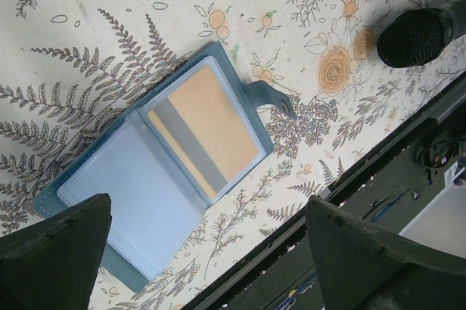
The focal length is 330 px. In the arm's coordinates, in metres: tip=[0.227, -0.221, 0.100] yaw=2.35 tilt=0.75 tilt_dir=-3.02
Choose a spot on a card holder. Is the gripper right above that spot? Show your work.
Card holder: pixel (134, 259)
Where the gripper would land: (149, 159)
Offset right in the picture: about -0.018 m
Offset up in the picture: about -0.062 m
Picture right, in the arm's axes = (cos(yaw), sin(yaw)) = (cos(2.35), sin(2.35)) = (-0.703, 0.711)
Picture up, in the arm's axes = (-sin(yaw), cos(yaw)) = (-0.711, -0.703)
Move = offset right * picture right + offset up * picture up = -0.018 * (-0.703, 0.711) + (-0.062) * (-0.711, -0.703) = (0.057, 0.031) m
Target = tip + move = (0.227, -0.221) + (0.057, 0.031) = (0.284, -0.190) m
Distance to move = sqrt(0.057^2 + 0.031^2) = 0.065 m
Lined up (within 0.02 m)? 0.065 >= 0.02, so no
